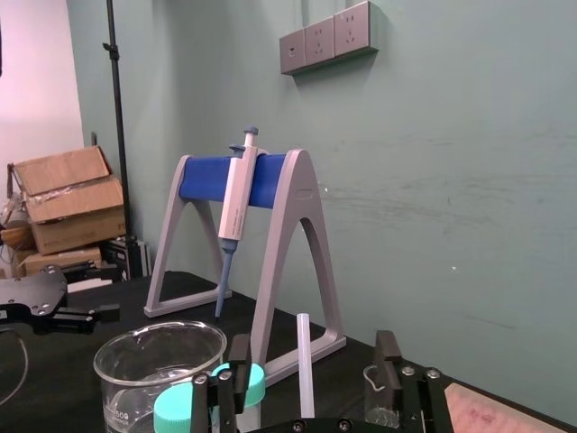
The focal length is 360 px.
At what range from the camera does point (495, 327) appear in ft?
2.070

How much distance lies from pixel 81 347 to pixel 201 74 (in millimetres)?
989

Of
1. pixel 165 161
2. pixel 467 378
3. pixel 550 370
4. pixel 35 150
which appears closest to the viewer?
pixel 550 370

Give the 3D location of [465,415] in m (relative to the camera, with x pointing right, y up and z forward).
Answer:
(0.141, -0.157, 0.286)

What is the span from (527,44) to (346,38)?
0.335m

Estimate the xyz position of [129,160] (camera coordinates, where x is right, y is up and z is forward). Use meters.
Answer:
(-0.826, 0.316, 1.794)

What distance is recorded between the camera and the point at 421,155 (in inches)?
27.32

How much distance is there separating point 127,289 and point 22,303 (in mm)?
407

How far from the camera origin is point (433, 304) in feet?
2.338

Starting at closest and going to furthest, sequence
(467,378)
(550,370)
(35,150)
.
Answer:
(550,370) < (467,378) < (35,150)

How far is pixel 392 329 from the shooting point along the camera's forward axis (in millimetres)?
790

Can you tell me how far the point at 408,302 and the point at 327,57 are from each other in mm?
561

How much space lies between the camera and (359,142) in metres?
0.794

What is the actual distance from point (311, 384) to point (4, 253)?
106.91 inches

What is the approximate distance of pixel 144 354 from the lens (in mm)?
294

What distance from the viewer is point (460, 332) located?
678mm

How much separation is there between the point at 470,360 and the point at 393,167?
1.329ft

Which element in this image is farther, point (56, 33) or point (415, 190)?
point (56, 33)

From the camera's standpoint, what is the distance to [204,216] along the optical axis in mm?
654

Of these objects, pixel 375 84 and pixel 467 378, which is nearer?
pixel 467 378

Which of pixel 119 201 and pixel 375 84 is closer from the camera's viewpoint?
pixel 375 84

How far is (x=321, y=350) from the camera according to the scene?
0.473 metres

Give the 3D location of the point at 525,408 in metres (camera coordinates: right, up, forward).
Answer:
(0.242, -0.193, 0.365)
